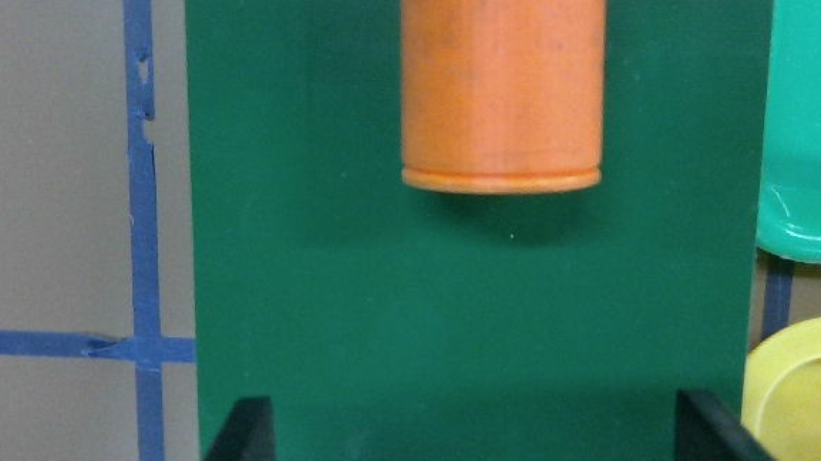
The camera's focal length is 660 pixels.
Would a gripper entering from the right border of the photo reach the green tray seen at [818, 145] sooner than one entering from the left border? Yes
If the green tray seen at [818, 145] is the target, which direction of camera turn would correct the aim, right or left? Right
